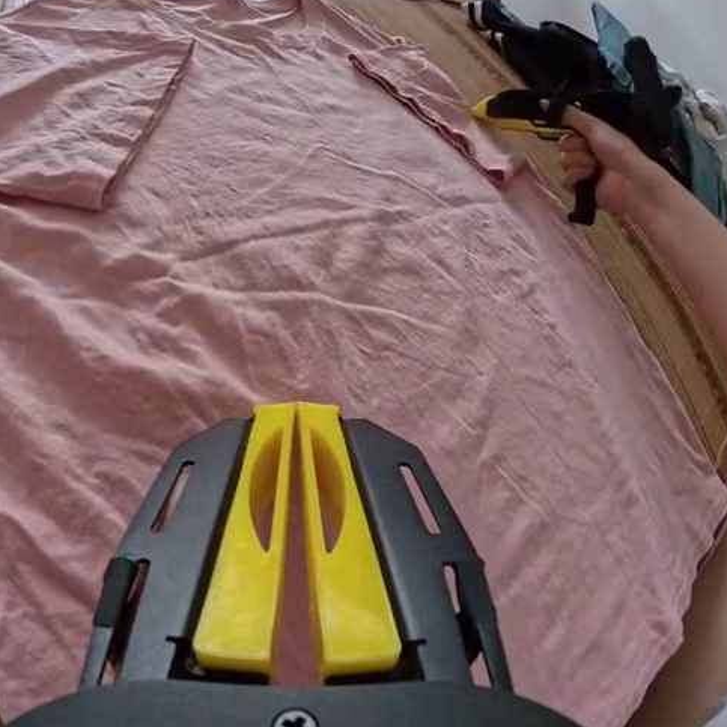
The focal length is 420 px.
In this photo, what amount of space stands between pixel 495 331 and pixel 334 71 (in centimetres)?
68.0

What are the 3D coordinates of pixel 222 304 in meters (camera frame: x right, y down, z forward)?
(-0.155, -0.068, 0.454)

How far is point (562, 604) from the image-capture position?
526 mm

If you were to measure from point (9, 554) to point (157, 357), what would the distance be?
0.768 ft

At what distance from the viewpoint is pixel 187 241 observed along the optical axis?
1.557 ft

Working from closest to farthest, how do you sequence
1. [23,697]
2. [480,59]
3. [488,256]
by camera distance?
[23,697], [488,256], [480,59]

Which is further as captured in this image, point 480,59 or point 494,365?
point 480,59

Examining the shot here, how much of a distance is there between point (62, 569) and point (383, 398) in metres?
0.388

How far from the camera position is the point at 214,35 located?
0.711 meters

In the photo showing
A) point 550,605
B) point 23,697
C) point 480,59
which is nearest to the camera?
point 23,697

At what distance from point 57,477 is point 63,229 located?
0.937 feet

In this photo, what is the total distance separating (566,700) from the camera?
18.10 inches

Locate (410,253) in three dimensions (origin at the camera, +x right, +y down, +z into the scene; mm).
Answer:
(74, -170, 653)

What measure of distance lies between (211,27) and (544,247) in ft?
2.829

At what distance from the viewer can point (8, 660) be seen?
0.199 m

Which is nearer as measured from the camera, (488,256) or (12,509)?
(12,509)

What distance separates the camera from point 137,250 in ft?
1.429

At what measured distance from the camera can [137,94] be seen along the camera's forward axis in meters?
0.540

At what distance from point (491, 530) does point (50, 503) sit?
0.505m

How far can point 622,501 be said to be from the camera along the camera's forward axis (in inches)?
26.96

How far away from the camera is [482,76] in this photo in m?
1.280

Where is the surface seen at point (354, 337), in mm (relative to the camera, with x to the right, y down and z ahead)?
(-11, -33, 528)

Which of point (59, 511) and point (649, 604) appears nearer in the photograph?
point (59, 511)
